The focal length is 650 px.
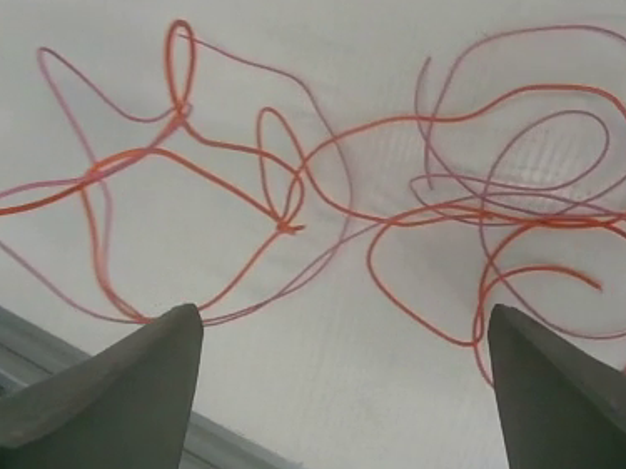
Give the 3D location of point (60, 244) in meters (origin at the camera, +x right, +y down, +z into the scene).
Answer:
(-0.149, 0.006, 0.392)

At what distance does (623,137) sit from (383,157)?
103 millimetres

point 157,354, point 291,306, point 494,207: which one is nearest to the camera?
point 157,354

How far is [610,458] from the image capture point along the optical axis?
7.9 cm

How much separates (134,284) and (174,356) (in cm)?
25.0

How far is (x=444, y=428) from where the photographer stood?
11.67 inches

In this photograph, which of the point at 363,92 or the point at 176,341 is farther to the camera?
the point at 363,92

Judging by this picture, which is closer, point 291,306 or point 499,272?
point 499,272

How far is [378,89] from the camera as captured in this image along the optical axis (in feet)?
0.99

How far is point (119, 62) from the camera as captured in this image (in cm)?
36.4

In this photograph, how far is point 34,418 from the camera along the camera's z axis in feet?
0.28

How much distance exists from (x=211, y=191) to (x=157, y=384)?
231mm

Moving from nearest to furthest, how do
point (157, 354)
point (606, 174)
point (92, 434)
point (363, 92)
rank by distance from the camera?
point (92, 434), point (157, 354), point (606, 174), point (363, 92)

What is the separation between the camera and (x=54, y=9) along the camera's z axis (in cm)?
38.3

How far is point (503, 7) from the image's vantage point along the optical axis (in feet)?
0.90

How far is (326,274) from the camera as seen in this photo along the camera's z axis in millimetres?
318

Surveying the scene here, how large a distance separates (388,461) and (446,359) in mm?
60

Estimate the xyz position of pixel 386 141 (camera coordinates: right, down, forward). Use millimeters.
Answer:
(34, -43, 301)

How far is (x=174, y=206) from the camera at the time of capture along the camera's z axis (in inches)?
13.95

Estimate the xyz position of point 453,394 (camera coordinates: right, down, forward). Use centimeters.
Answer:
(6.4, 7.4, 29.4)

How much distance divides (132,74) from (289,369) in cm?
18.0

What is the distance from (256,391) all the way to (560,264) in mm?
166

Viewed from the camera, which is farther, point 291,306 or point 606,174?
point 291,306
